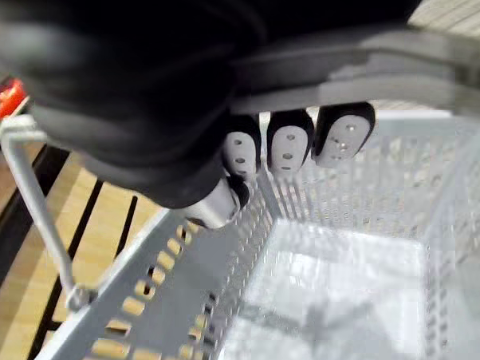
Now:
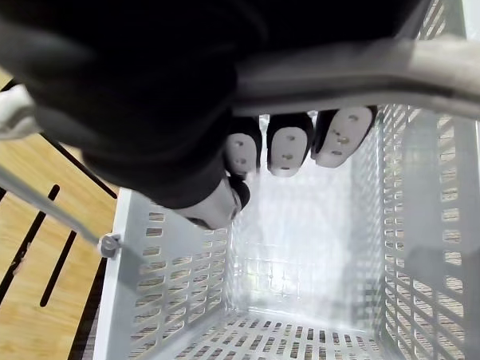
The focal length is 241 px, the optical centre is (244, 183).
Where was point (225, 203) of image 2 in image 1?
on the gripper
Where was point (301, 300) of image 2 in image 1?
[362, 230]
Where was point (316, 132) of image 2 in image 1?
on the gripper
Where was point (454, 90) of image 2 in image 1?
on the gripper
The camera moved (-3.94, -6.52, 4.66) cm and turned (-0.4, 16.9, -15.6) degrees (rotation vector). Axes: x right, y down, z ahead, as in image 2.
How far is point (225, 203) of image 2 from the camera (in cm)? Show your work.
Same point in image 1: it moves with the camera, so can't triangulate
Estimated depth ≈ 9.9 cm
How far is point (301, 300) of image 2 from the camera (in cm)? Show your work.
Same point in image 1: (362, 230)
Lens distortion: small
Without the rotation = (362, 230) rotated by (0.4, -16.9, 15.6) degrees = (269, 243)
Parallax in y = 243 - 300 = -57 px
Pixels from centre = 243 - 183 = 60 px
Depth = (focal length × move down - pixels from centre × move ahead) / parallax = (241 × (-6.52) - 60 × 4.66) / (-57) = (-1571.32 - 279.6) / (-57) = -1850.92 / (-57) = 32.5 cm
